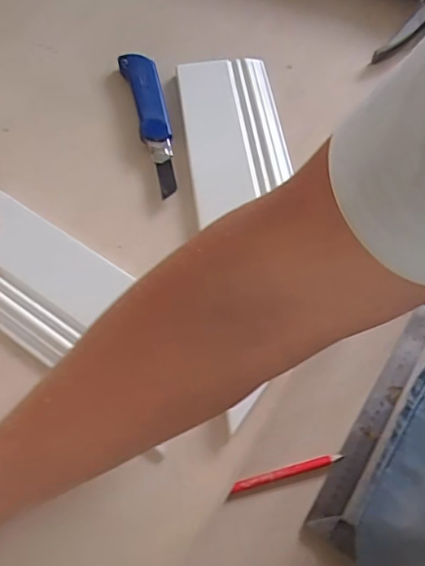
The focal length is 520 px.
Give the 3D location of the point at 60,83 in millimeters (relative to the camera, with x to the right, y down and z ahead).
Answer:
(-172, -226, 563)

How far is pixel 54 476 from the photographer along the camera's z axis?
32.0 cm

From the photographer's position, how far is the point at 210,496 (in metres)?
0.394

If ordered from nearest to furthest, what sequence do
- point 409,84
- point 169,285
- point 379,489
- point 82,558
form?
point 409,84, point 169,285, point 82,558, point 379,489

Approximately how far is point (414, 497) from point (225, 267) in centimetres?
26.3

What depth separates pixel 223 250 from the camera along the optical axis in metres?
0.284

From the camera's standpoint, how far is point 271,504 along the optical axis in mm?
543

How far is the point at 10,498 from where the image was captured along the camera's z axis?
1.053 feet

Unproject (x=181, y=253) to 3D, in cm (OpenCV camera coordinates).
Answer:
(-1.8, -1.8, 29.5)

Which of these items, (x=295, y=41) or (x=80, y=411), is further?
(x=295, y=41)

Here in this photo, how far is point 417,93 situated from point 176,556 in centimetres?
33.9

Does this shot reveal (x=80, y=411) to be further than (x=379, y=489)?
No

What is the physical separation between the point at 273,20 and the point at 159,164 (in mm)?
260

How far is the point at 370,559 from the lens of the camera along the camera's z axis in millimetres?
419

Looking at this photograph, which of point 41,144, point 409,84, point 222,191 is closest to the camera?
point 409,84

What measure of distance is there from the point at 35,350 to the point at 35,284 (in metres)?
0.078

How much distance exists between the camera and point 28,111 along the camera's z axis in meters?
0.527

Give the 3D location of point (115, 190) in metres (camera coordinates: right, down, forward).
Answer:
(-0.095, -0.091, 0.494)

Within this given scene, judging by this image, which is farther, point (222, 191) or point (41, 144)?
point (222, 191)

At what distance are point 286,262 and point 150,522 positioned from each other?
234mm

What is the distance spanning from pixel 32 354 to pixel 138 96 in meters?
0.289

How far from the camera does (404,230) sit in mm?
231

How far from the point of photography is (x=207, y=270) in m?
0.282
